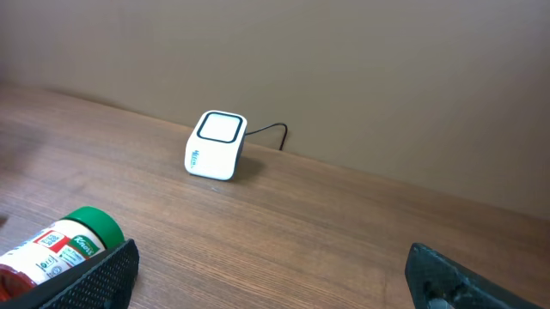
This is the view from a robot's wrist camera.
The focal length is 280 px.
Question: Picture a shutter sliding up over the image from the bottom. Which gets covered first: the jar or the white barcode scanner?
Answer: The jar.

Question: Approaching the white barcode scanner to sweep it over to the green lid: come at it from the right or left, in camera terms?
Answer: Right.

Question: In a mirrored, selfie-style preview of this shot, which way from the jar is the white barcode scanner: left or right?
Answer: Left.

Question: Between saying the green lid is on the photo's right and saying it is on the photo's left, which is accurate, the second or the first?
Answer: The second.

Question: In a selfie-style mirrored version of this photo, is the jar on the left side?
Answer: No.

